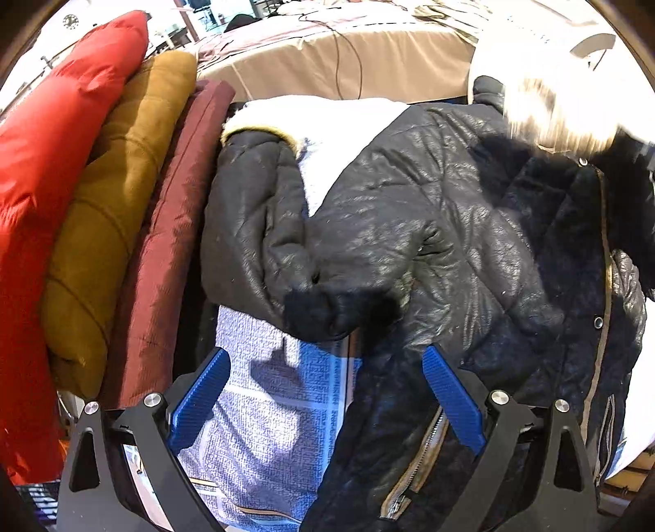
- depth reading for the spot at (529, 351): 7 in
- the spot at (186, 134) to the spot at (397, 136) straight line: 10 in
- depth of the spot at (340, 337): 7 in
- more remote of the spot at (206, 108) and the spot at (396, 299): the spot at (206, 108)
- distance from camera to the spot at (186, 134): 9 in
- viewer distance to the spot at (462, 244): 9 in
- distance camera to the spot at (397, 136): 10 in
